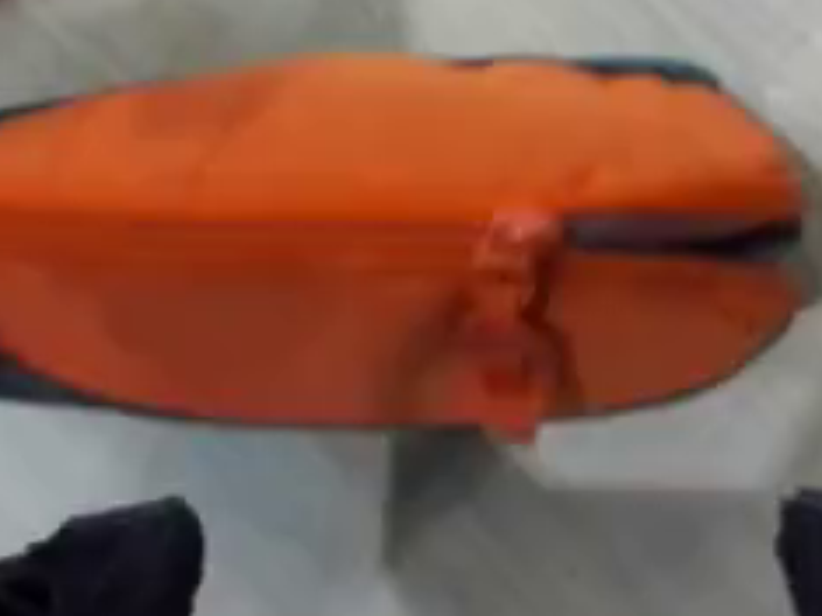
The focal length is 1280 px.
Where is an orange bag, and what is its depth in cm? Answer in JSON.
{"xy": [362, 243], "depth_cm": 23.3}
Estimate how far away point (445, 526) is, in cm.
33.7
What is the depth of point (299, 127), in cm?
24.4
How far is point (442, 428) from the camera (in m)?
0.333
